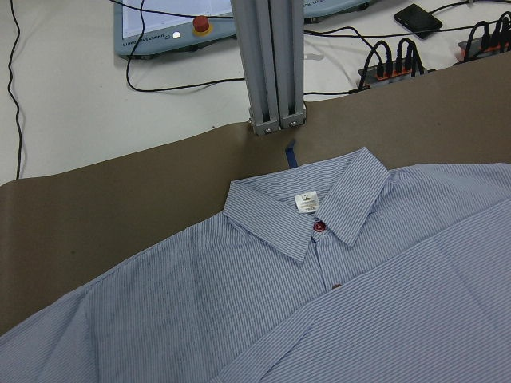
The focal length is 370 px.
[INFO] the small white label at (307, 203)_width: 26 mm.
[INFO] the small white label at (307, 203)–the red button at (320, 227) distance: 33 mm.
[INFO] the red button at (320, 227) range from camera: 406 mm.
